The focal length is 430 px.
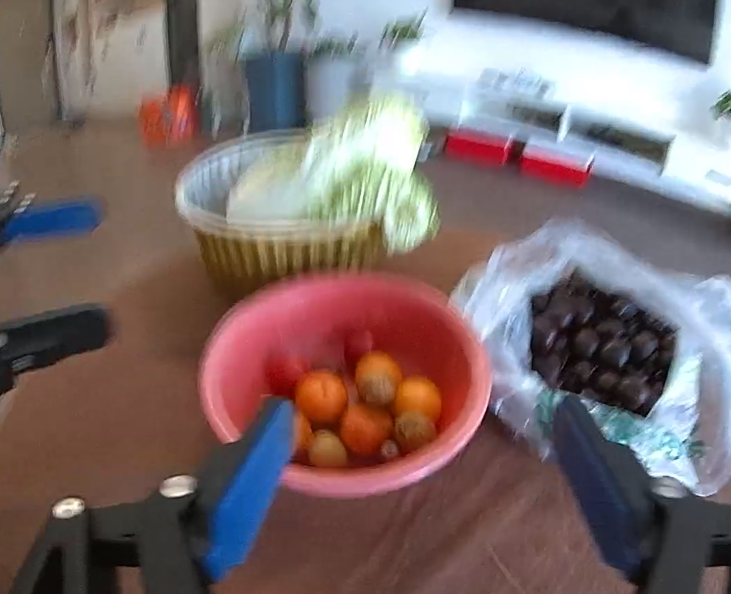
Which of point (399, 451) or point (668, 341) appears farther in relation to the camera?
point (668, 341)

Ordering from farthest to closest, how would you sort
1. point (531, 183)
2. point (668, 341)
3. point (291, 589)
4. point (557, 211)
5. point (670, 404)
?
point (531, 183) > point (557, 211) > point (668, 341) > point (670, 404) > point (291, 589)

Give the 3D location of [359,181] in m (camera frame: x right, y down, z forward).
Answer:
(-0.006, -0.094, 0.339)

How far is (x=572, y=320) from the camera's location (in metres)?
0.329

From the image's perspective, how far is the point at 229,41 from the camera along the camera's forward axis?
229.6cm

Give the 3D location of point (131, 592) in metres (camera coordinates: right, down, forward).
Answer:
(-0.156, 0.184, 0.188)

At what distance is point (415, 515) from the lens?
0.797ft

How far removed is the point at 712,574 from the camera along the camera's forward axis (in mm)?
165

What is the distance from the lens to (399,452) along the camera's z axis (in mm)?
250

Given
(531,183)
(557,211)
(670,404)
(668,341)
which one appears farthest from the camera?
(531,183)

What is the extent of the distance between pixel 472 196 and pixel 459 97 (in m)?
0.548

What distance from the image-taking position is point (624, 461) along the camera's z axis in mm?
71

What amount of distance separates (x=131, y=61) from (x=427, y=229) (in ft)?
13.116

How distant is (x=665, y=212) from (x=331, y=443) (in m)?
2.071

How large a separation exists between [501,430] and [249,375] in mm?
191

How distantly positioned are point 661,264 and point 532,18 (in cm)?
133.2

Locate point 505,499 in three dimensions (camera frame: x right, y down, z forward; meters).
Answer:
(0.089, 0.135, 0.246)

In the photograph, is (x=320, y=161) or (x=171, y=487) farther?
(x=320, y=161)

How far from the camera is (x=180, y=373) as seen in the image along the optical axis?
34.3 cm

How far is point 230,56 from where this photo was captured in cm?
241.7

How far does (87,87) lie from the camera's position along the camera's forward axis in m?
3.503

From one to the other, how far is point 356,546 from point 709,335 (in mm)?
277

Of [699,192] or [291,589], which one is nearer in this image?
[291,589]
